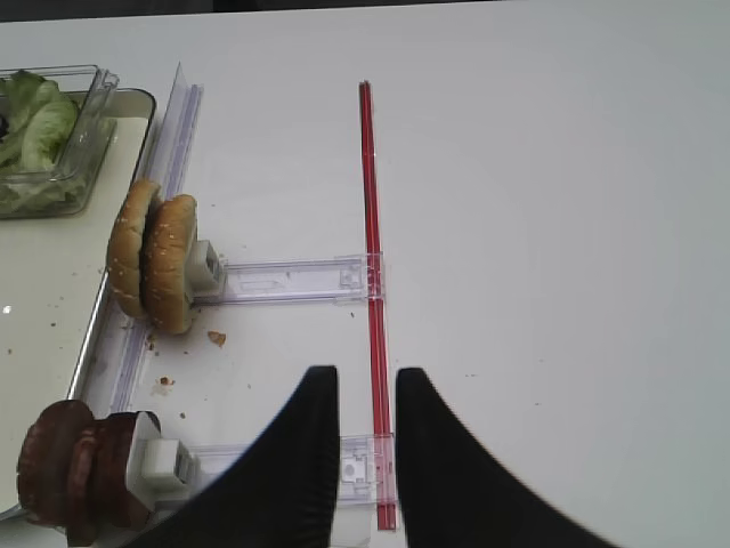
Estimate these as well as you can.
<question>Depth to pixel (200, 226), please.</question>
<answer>44.3 centimetres.</answer>
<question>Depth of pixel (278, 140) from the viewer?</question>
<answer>50.1 centimetres.</answer>
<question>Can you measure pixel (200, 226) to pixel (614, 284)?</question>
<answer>31.6 centimetres.</answer>
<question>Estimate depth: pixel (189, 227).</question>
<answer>35.2 centimetres.</answer>
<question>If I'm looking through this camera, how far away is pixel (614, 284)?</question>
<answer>40.1 centimetres.</answer>
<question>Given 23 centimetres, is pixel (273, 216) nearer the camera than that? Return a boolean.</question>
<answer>False</answer>
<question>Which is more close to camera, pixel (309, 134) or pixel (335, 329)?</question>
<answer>Pixel (335, 329).</answer>
